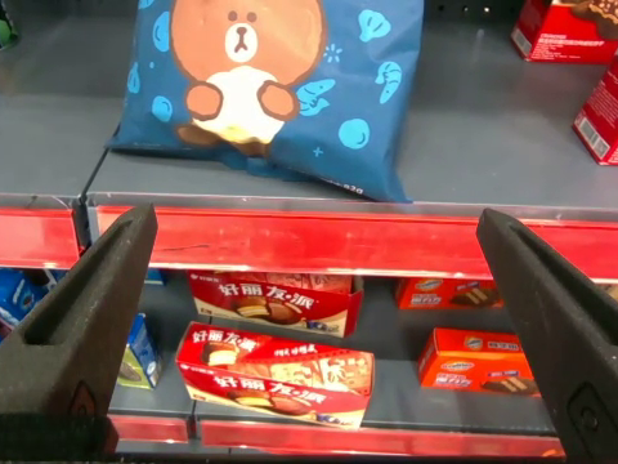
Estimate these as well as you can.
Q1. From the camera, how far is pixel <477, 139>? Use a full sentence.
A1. The distance between the lens and pixel <477, 139> is 30.0cm.

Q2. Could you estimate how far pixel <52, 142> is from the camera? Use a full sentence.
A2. The camera depth at pixel <52, 142> is 28.7cm.

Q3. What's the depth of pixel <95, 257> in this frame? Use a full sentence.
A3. Pixel <95, 257> appears at a camera distance of 9.2cm.

